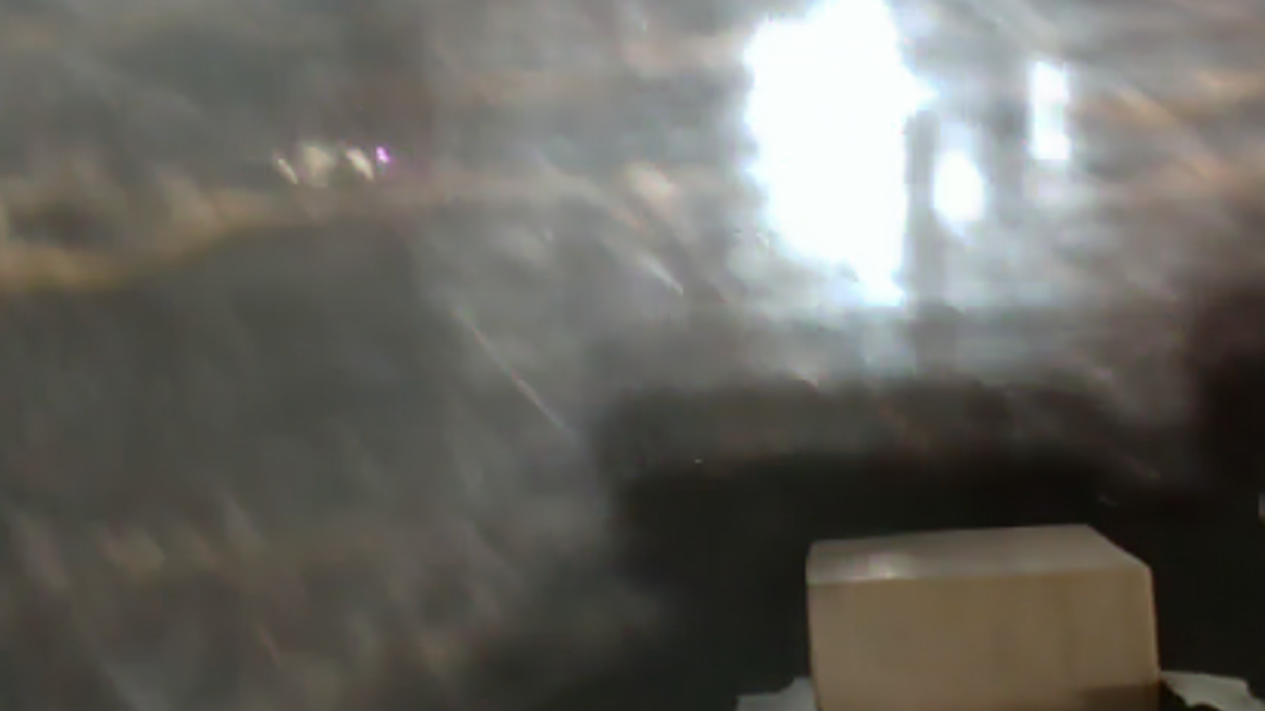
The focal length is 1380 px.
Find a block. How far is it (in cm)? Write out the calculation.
Pixel: (981, 626)
Endpoints: (820, 692), (1156, 664)
Apparent span = √((1156 - 820)² + (692 - 664)²) = 337 px
True span ≈ 4.4 cm
Distance from the camera = focal length × true span / apparent span = 1380 × 4.4 / 337 = 18.0 cm
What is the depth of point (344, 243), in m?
0.27
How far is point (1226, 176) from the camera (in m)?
0.26
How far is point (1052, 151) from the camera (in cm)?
26.4
